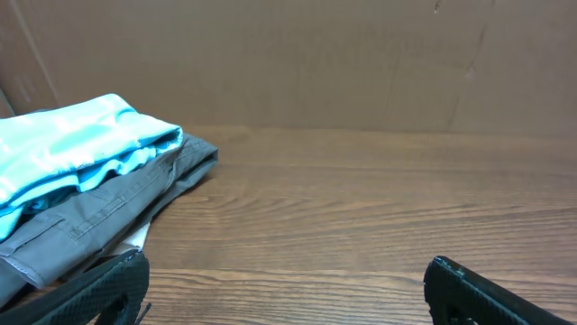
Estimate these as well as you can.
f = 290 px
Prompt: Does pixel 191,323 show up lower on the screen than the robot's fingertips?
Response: Yes.

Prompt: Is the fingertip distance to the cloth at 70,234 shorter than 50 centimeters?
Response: Yes.

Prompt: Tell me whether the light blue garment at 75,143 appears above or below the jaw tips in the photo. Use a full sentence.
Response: The light blue garment at 75,143 appears above the jaw tips in the photo.

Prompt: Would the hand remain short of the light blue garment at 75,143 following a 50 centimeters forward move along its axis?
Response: No.

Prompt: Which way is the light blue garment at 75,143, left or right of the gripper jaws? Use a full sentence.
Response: With respect to the fingers, the light blue garment at 75,143 is located on the left.

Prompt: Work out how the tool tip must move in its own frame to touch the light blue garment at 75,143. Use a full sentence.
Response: Shift 23.4 centimeters to the left, 4.7 centimeters down and 22.3 centimeters forward.

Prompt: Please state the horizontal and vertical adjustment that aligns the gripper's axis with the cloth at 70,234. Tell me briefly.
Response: You'd move 18.7 centimeters to the left and 9.1 centimeters down.

